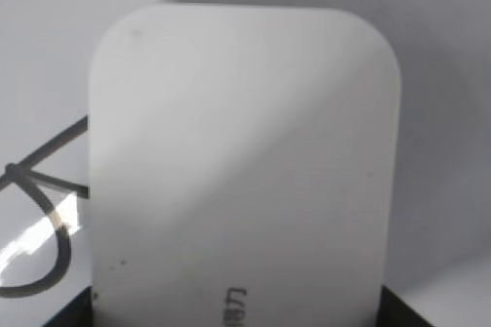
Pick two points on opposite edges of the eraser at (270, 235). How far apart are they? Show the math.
Real size: about 6.1 cm
Edge pixels: (91, 235), (387, 235)
Size in the image = 387 - 91 = 296 px
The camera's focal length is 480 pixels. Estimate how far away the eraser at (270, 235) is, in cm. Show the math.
Distance from the camera = focal length * real size / size in the image = 480 * 6.1 / 296 = 9.9 cm
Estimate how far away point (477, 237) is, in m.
0.150
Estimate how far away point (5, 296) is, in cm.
13.9
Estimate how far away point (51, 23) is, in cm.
11.6
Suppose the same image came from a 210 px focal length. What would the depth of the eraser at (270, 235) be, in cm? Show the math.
Distance from the camera = focal length * real size / size in the image = 210 * 6.1 / 296 = 4.3 cm
